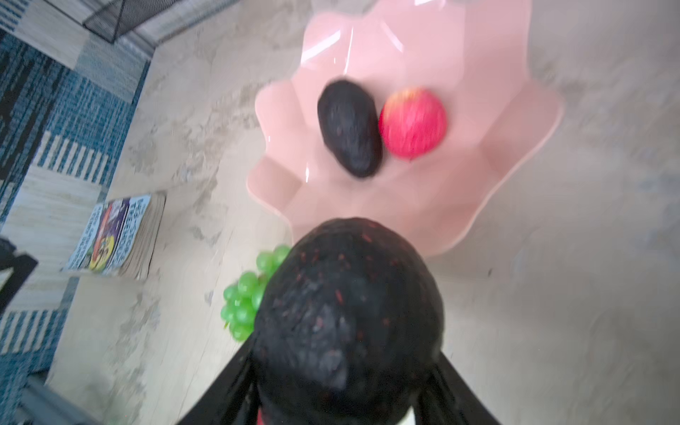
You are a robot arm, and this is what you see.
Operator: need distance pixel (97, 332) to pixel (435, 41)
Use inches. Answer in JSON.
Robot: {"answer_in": 24.1}
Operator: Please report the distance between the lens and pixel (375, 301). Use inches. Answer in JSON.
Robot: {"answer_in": 2.4}
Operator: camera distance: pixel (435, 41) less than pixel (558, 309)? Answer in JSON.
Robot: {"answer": false}
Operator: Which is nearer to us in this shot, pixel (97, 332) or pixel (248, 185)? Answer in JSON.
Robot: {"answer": "pixel (248, 185)"}
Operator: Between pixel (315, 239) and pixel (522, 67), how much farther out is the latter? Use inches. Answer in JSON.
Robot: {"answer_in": 3.8}
